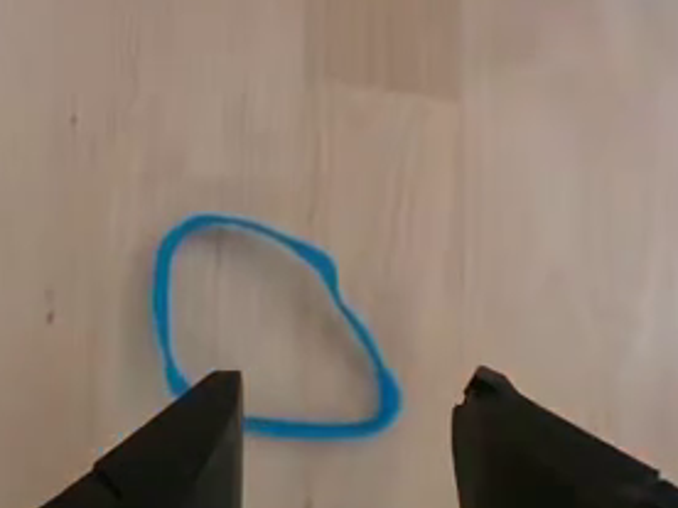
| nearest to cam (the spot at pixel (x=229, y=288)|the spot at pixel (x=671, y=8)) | spot at pixel (x=229, y=288) |
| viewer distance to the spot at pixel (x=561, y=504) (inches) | 2.9 |
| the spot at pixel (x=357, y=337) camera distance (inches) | 7.4 |
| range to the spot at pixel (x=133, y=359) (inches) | 6.6 |
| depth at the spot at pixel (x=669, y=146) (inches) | 9.3 |
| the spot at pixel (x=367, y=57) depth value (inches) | 8.1 |
